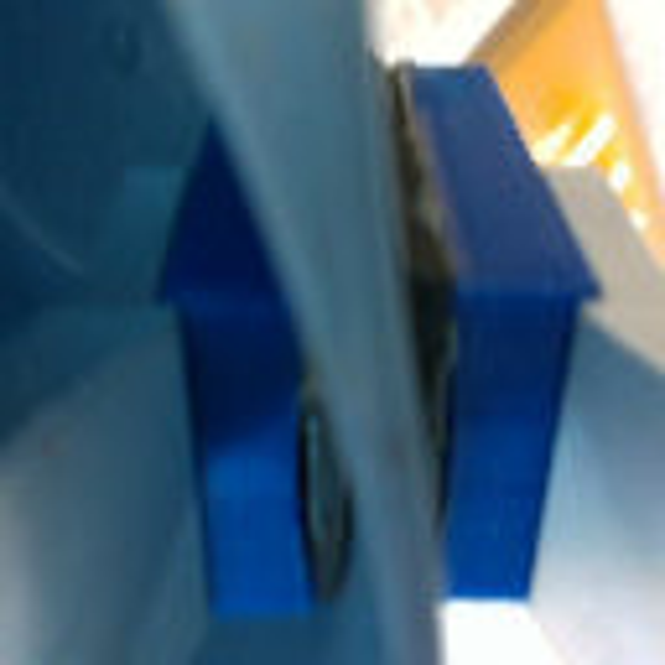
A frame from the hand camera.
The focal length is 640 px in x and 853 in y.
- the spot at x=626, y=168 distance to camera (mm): 214
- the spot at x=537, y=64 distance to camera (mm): 203
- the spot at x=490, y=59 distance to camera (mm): 203
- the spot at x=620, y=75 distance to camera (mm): 209
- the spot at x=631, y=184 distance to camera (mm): 216
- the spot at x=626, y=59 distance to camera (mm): 212
